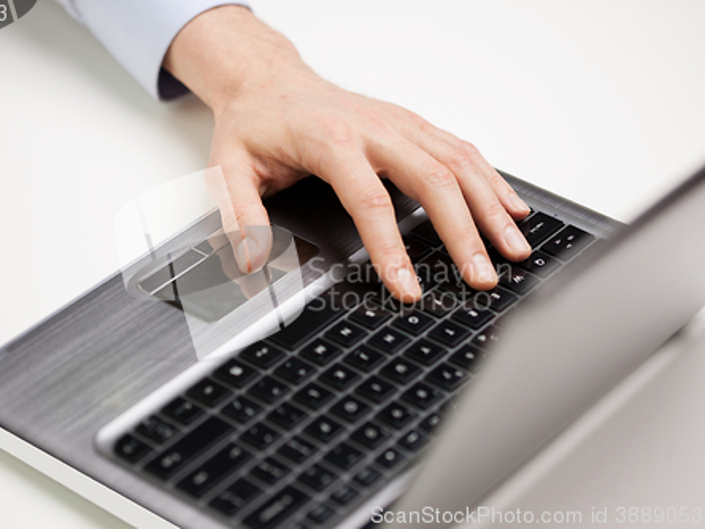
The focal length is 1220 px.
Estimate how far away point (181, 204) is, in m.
0.60
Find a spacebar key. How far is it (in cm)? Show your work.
Position in the image: (307, 323)
Endpoints: (278, 343), (332, 304)
Size in pixels = √((332 - 278)² + (343 - 304)²) = 67 px
Physical size ≈ 2.8 cm
Depth = focal length · physical size / size in pixels = 1220 · 2.8 / 67 = 51.0 cm
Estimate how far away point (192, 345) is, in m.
0.50
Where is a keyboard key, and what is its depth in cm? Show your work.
Position in the image: (188, 447)
Endpoints: (150, 472), (224, 421)
Size in pixels = √((224 - 150)² + (472 - 421)²) = 90 px
Physical size ≈ 3.4 cm
Depth = focal length · physical size / size in pixels = 1220 · 3.4 / 90 = 46.1 cm
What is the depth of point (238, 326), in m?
0.51
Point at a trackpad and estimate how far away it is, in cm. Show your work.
Position in the image: (223, 275)
Endpoints: (142, 289), (318, 251)
Size in pixels = √((318 - 142)² + (289 - 251)²) = 180 px
Physical size ≈ 7.8 cm
Depth = focal length · physical size / size in pixels = 1220 · 7.8 / 180 = 52.9 cm
